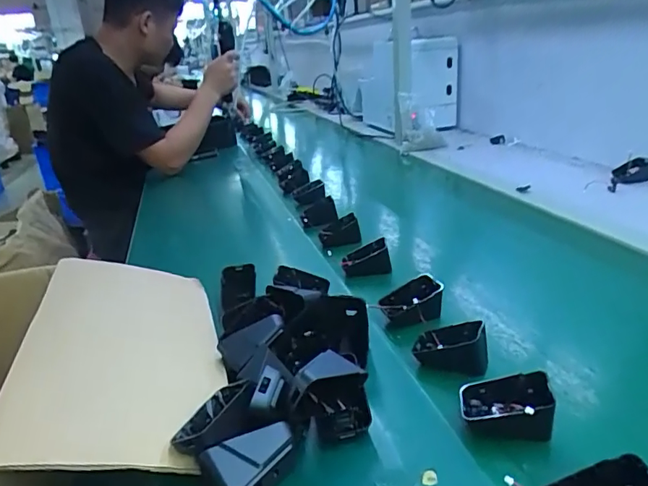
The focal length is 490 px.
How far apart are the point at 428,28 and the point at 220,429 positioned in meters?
1.39

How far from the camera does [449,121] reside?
1.54m

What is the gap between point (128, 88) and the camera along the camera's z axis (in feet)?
4.46

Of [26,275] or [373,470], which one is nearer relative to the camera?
[373,470]

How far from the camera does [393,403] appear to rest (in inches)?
17.17

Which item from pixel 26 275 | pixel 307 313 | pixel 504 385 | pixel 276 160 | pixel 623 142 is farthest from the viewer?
pixel 623 142

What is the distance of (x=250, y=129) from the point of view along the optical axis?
1798 mm

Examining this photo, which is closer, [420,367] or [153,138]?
[420,367]

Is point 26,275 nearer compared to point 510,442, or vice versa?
point 510,442

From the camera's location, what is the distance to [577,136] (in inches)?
60.97

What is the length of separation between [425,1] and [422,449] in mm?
1261

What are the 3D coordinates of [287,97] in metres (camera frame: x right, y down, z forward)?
(-0.207, -0.827, 2.766)

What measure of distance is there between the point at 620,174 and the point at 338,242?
60.9cm

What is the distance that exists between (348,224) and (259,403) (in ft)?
1.48

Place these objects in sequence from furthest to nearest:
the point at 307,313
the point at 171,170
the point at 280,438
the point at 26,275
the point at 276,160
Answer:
the point at 171,170 > the point at 276,160 > the point at 26,275 > the point at 307,313 > the point at 280,438

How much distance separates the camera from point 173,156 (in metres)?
1.37

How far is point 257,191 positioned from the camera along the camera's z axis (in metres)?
1.22

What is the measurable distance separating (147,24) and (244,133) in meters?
0.47

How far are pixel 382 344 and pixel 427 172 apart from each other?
2.914ft

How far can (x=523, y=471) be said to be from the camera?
0.36 m

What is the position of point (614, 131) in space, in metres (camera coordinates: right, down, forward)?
(0.918, -0.351, 1.542)

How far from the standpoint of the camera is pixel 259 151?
58.67 inches

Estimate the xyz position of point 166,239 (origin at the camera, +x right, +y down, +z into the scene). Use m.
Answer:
(-0.461, -0.010, 1.429)
